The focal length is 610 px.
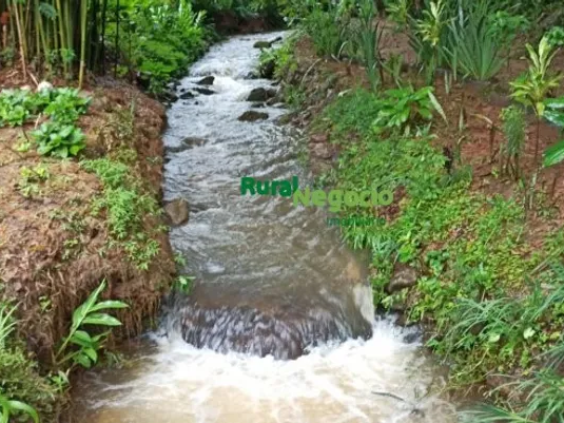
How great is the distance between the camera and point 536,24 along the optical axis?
214 inches

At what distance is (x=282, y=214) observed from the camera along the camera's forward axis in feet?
14.8

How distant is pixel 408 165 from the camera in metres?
3.98

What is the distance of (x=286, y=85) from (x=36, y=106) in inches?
119

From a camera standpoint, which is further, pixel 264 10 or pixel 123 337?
pixel 264 10

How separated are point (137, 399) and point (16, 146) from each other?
1853 millimetres

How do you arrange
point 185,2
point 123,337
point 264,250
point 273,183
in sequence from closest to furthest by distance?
point 123,337, point 264,250, point 273,183, point 185,2

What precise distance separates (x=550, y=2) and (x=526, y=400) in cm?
458

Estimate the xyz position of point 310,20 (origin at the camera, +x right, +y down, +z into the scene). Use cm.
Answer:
(31, -209, 666)

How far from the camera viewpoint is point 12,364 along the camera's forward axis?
8.46ft

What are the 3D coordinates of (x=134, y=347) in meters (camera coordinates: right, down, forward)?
(-0.79, 0.73, 3.35)

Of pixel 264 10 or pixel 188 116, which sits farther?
pixel 264 10

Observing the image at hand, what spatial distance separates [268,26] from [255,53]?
11.6 feet

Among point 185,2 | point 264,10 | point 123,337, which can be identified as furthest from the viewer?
point 264,10

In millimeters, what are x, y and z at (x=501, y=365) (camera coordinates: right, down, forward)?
(1004, 706, 2719)

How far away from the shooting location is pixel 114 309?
3.30 m

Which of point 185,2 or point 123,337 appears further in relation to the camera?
point 185,2

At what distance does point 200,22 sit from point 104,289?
846 centimetres

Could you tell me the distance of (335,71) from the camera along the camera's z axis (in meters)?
5.93

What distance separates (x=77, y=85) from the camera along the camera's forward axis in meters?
5.07

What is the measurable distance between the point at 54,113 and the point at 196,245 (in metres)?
1.27

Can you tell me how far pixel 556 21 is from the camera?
5.53m

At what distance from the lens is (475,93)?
4573mm
